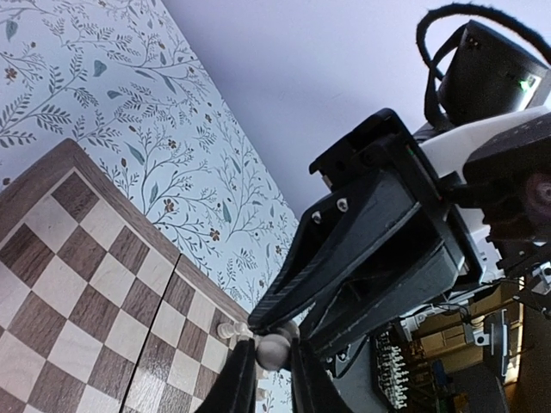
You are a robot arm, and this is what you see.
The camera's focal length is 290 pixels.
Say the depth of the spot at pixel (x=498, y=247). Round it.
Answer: Maybe 35 centimetres.
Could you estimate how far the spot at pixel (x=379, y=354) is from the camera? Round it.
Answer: About 72 centimetres.
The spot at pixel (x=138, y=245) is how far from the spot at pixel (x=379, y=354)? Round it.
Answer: It's about 76 centimetres.
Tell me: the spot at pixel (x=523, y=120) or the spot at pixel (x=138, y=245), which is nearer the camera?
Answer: The spot at pixel (x=523, y=120) is closer.
